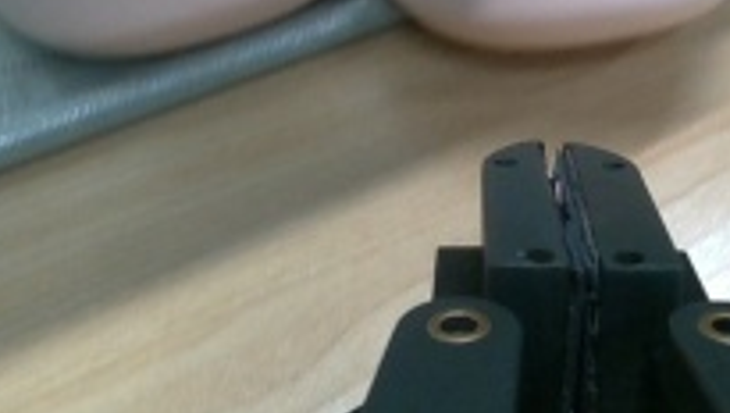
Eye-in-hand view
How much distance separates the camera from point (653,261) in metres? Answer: 0.08
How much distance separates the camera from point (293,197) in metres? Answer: 0.18
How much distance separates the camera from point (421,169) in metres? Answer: 0.18
